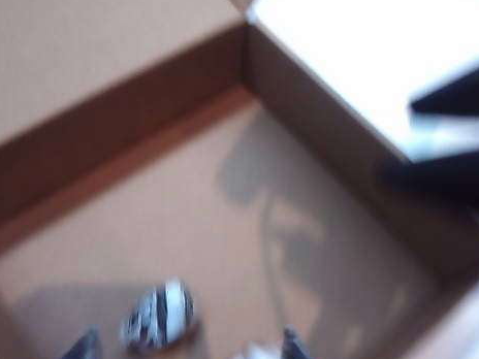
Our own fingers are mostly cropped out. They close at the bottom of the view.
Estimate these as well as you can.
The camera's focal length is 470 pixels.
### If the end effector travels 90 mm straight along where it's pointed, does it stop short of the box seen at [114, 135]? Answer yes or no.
yes

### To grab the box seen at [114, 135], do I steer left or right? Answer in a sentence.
In the photo, the box seen at [114, 135] is found to the left of the gripper.

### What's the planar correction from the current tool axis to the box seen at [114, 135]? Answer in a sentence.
The gripper should go 65 mm to the left and 43 mm down.

